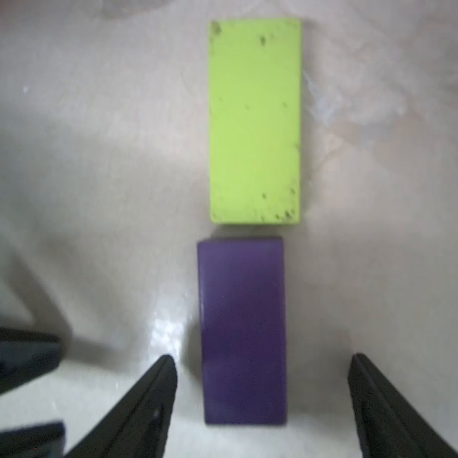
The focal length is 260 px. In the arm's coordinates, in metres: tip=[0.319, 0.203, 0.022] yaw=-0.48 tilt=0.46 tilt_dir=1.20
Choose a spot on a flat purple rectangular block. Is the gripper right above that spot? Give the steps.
Flat purple rectangular block: pixel (242, 329)
Where the gripper would land: (264, 373)
Error right in the image ~ -0.007 m
Error up in the image ~ 0.018 m
Image right, in the arm's axes = (cos(yaw), sin(yaw)) = (cos(-0.48), sin(-0.48)) = (0.887, -0.462)
Image up, in the arm's axes = (-sin(yaw), cos(yaw)) = (0.462, 0.887)
Move = error right * image right + error up * image up = -0.007 * (0.887, -0.462) + 0.018 * (0.462, 0.887) = (0.002, 0.019) m
Goal = tip + move = (0.319, 0.203) + (0.002, 0.019) = (0.321, 0.222) m
Length of the move = sqrt(0.002**2 + 0.019**2) = 0.019 m
Lined up (within 0.02 m)? 0.019 < 0.02, so yes
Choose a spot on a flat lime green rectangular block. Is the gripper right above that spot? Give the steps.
Flat lime green rectangular block: pixel (256, 119)
Where the gripper would land: (264, 373)
Error right in the image ~ -0.003 m
Error up in the image ~ 0.083 m
Image right, in the arm's axes = (cos(yaw), sin(yaw)) = (cos(-0.48), sin(-0.48)) = (0.887, -0.462)
Image up, in the arm's axes = (-sin(yaw), cos(yaw)) = (0.462, 0.887)
Move = error right * image right + error up * image up = -0.003 * (0.887, -0.462) + 0.083 * (0.462, 0.887) = (0.036, 0.075) m
Goal = tip + move = (0.319, 0.203) + (0.036, 0.075) = (0.355, 0.278) m
Length of the move = sqrt(0.036**2 + 0.075**2) = 0.083 m
Lined up (within 0.02 m)? 0.083 >= 0.02, so no
